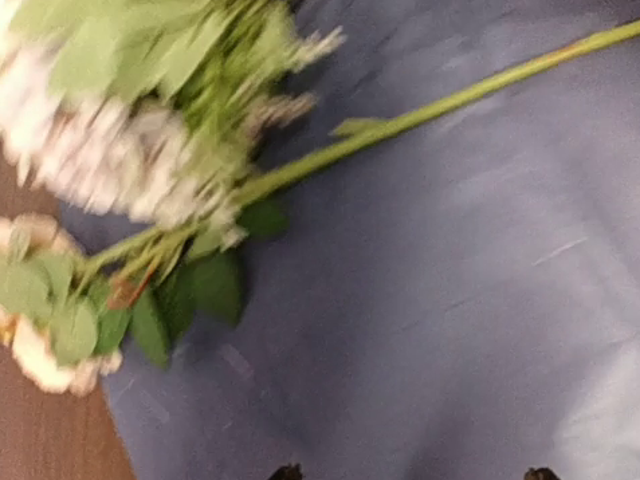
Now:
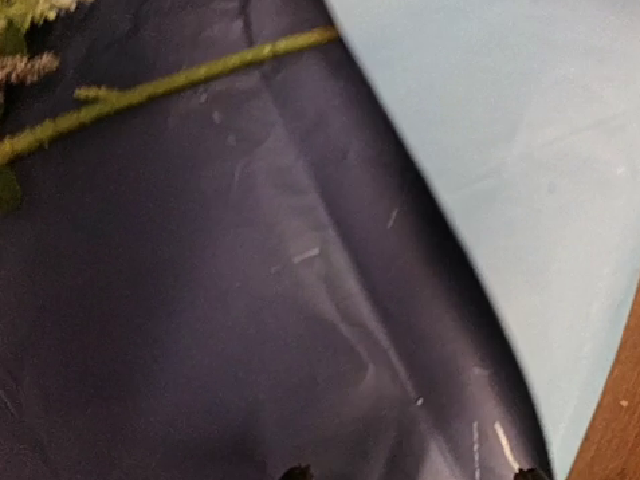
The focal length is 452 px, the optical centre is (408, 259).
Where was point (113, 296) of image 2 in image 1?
[385, 299]
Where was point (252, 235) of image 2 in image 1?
[517, 233]
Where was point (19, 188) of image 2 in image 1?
[280, 214]
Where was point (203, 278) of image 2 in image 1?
[474, 274]
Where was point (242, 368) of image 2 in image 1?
[512, 352]
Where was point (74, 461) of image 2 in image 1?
[334, 455]
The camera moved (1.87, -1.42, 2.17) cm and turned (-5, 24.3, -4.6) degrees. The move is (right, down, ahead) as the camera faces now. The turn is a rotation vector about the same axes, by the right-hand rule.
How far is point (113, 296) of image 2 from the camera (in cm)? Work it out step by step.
Match in image 1: (385, 299)
Lens distortion: too large to triangulate
Depth: about 12.1 cm
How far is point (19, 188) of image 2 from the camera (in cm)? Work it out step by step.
Match in image 1: (280, 214)
Lens distortion: too large to triangulate
Depth: about 11.6 cm
